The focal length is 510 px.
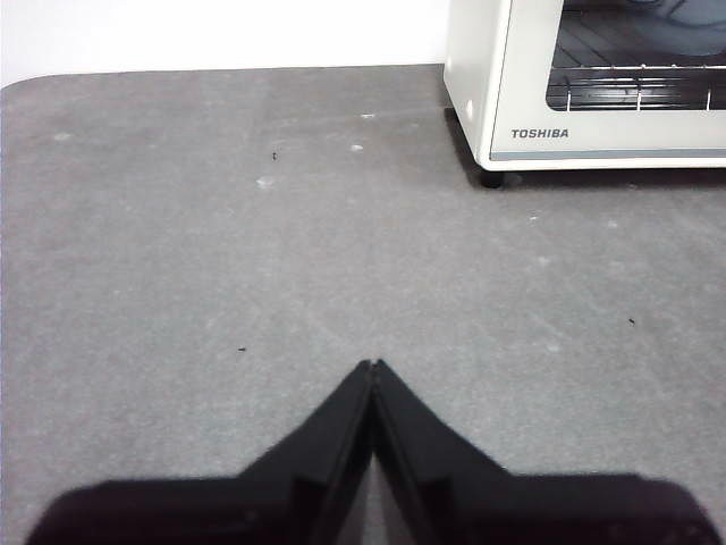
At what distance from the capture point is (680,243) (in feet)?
1.153

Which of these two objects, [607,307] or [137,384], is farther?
[607,307]

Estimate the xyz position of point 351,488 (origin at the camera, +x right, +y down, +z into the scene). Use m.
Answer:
(-0.004, 0.039, 0.092)

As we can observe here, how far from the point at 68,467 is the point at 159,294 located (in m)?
0.114

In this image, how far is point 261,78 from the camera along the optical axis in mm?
636

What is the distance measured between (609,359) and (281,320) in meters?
0.177

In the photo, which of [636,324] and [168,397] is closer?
[168,397]

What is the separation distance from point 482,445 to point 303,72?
0.558m

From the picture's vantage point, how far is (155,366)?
265 mm

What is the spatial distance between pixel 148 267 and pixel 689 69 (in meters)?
0.382

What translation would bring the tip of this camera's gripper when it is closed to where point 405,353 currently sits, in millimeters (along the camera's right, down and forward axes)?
(17, 13, 148)

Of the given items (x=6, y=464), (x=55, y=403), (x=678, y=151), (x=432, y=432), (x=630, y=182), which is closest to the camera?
(x=432, y=432)

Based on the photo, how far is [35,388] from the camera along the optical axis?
0.833 ft

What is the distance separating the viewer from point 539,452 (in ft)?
0.739

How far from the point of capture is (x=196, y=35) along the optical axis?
63.8 cm

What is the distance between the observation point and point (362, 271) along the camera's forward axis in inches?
12.94

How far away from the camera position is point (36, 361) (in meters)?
0.269

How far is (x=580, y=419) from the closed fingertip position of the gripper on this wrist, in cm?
15.5

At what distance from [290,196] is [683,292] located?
0.277 meters

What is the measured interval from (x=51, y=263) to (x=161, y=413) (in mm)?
161

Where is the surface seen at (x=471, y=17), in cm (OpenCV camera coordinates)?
(8.0, -20.4, 41.3)

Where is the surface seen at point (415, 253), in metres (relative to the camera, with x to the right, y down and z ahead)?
(0.030, -0.013, 0.344)

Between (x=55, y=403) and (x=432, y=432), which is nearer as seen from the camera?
(x=432, y=432)

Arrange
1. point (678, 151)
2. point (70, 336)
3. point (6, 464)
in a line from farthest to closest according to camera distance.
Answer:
point (678, 151) → point (70, 336) → point (6, 464)

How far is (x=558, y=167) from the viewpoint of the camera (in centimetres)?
38.6

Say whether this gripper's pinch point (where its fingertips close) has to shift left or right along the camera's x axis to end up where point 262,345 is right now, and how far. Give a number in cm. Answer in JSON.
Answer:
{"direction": "left", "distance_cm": 6.0}

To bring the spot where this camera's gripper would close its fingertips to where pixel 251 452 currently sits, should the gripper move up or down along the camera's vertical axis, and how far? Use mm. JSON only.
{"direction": "down", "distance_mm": 49}
